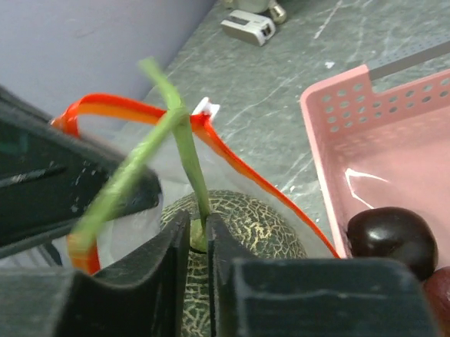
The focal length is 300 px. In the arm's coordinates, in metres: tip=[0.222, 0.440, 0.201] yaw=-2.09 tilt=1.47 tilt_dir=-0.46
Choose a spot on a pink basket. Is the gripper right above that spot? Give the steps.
Pink basket: at (381, 145)
Spot straight below the gripper: (203, 216)
Offset right in the image ≈ 0.105 m
Offset up in the image ≈ 0.139 m
Image right, in the arm's axes = (cos(yaw), sin(yaw)) = (cos(-2.09), sin(-2.09)) = (-0.496, -0.868)
Image up, in the arm's axes = (-sin(yaw), cos(yaw)) = (0.868, -0.496)
Move = offset right × image right + offset up × image up = 0.105 × (-0.496, -0.868) + 0.139 × (0.868, -0.496) = (0.069, -0.160) m
Goal = tip + move = (0.222, 0.440) + (0.069, -0.160) = (0.291, 0.280) m
Distance to move = √(0.069² + (-0.160)²) = 0.174 m
Lined up (within 0.02 m)? 0.174 ≥ 0.02, so no
